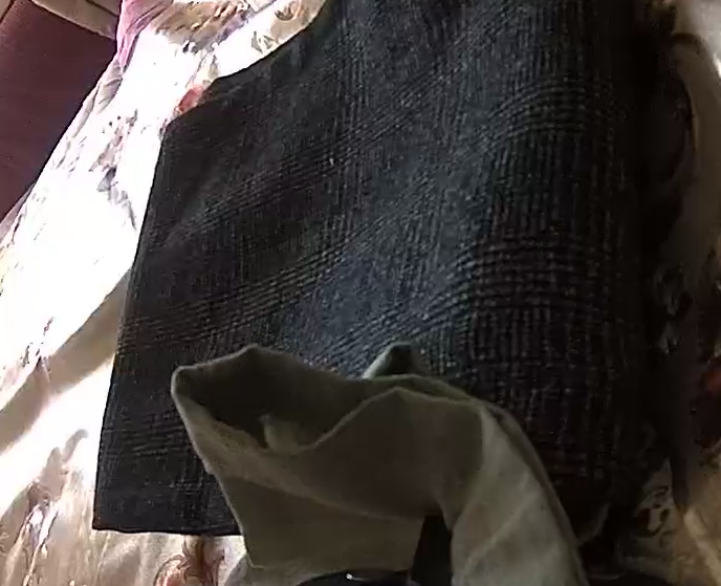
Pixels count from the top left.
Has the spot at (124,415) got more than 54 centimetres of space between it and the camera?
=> No
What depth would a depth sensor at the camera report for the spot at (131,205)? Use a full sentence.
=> The camera sees the spot at (131,205) at a depth of 64.1 centimetres.
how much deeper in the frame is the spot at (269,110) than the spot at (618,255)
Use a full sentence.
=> The difference in camera distance, the spot at (269,110) minus the spot at (618,255), is 14.1 centimetres.
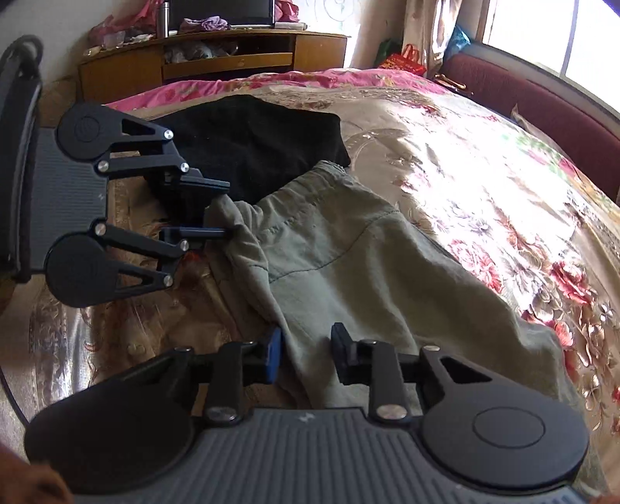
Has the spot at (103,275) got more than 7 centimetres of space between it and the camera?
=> Yes
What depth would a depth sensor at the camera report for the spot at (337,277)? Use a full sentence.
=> The camera sees the spot at (337,277) at a depth of 21.8 centimetres.
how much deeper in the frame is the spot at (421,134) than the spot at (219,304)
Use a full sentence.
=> The difference in camera distance, the spot at (421,134) minus the spot at (219,304), is 28.9 centimetres.
